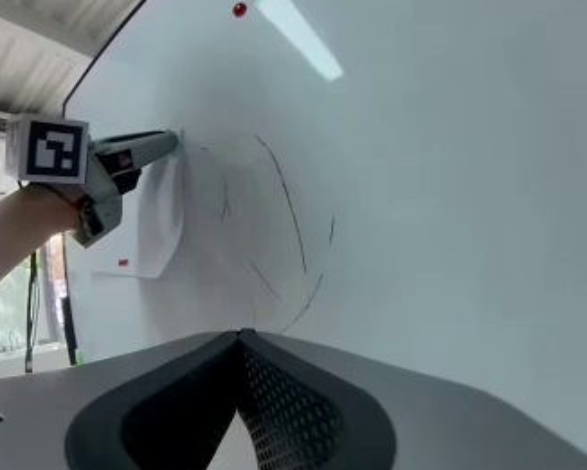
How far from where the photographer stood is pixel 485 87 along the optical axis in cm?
18.8

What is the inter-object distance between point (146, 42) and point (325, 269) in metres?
0.508

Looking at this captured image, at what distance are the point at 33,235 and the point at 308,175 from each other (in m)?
0.283

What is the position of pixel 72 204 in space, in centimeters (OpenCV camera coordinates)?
(-22.8, -2.6, 22.8)

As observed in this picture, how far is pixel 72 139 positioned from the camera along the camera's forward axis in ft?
0.635

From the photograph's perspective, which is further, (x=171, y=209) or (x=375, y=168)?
(x=171, y=209)

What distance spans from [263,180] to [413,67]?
0.179 meters

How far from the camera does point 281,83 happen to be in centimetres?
26.8

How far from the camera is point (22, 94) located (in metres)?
1.463

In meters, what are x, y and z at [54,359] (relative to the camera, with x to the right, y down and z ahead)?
(-3.061, 1.809, 2.730)

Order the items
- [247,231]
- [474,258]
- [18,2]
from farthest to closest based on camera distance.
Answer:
1. [18,2]
2. [247,231]
3. [474,258]

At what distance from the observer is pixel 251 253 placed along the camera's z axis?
28.7cm

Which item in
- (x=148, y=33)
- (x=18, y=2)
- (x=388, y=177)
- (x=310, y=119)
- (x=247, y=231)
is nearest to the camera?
(x=388, y=177)

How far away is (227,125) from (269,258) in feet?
0.537

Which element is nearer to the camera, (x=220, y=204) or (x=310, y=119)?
(x=310, y=119)

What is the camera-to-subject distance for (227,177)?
0.300 metres

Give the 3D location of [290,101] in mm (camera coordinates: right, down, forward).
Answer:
(0, -137, 264)

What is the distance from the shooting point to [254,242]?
0.285 meters

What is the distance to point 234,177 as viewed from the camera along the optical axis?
0.971 feet

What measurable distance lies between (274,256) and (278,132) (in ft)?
0.419

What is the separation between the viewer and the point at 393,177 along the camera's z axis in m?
0.225

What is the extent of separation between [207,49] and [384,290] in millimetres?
369
